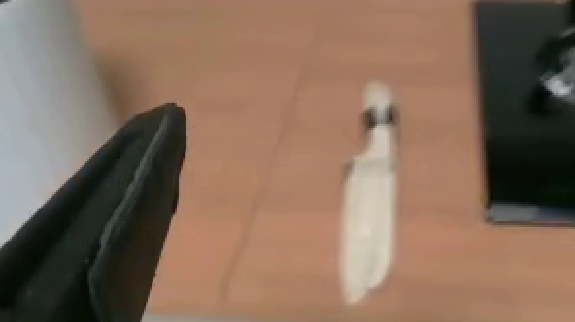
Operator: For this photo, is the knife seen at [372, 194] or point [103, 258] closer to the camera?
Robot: point [103, 258]
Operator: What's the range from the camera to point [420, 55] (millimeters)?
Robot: ~653 mm
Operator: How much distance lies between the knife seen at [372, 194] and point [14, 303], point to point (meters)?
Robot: ~0.420 m
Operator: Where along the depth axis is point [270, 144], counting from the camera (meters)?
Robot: ~0.568 m
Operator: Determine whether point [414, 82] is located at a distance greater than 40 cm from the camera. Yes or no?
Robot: yes
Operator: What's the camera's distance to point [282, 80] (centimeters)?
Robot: ~64.4 cm
